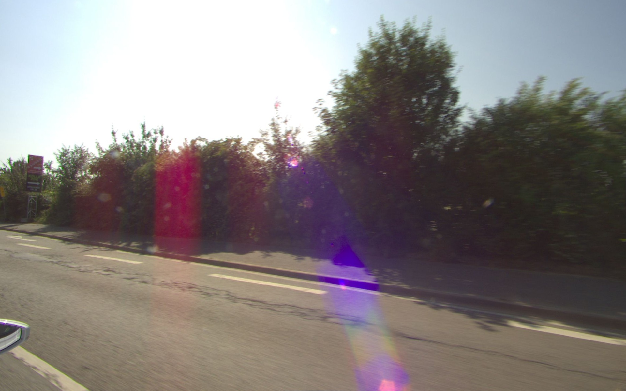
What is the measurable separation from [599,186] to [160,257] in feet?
37.5

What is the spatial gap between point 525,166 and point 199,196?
11.8 metres

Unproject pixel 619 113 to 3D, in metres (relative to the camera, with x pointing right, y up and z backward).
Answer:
(6.36, 1.76, -6.64)

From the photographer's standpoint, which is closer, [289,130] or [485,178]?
[485,178]

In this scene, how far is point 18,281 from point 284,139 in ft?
29.2

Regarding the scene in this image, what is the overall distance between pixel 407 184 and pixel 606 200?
402 centimetres

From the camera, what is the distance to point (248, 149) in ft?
49.2

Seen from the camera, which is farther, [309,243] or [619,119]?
[309,243]

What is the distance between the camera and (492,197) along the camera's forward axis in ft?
25.2

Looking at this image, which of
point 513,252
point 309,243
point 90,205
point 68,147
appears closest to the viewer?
point 513,252

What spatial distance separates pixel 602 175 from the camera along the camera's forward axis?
6.31 metres

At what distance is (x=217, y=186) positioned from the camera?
14.1 meters

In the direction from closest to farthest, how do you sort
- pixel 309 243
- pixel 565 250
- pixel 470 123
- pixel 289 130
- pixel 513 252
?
pixel 565 250 → pixel 513 252 → pixel 470 123 → pixel 309 243 → pixel 289 130

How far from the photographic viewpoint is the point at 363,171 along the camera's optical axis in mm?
9137

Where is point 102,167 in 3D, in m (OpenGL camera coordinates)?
(-12.09, 1.86, -18.32)

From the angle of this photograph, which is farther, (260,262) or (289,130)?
(289,130)

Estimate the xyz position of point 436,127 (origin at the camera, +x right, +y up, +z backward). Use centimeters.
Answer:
(375, 216, -972)

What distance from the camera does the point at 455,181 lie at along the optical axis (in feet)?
28.0

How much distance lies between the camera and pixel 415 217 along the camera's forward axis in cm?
848

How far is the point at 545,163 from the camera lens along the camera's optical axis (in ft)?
22.5

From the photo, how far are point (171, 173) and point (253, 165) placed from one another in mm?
4046

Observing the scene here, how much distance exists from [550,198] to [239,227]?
10.3 m

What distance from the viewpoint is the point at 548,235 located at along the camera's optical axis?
836cm
